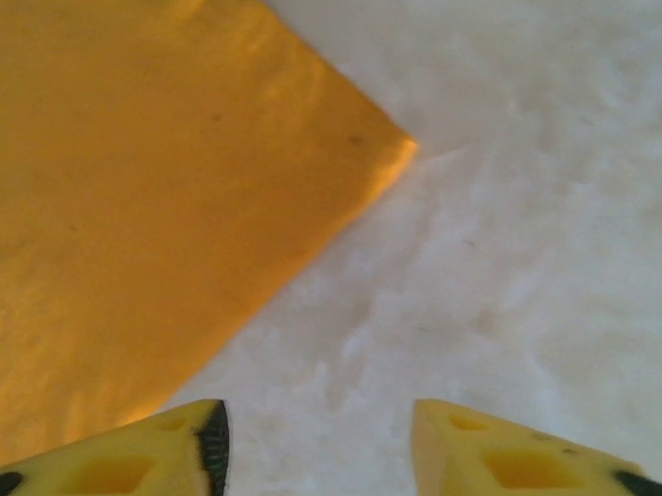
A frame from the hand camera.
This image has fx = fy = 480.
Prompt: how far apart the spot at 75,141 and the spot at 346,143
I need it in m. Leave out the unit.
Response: 0.144

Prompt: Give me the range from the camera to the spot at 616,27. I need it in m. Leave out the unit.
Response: 0.175

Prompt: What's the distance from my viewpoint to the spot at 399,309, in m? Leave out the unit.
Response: 0.197

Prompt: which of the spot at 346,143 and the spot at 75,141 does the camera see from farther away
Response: spot at 75,141

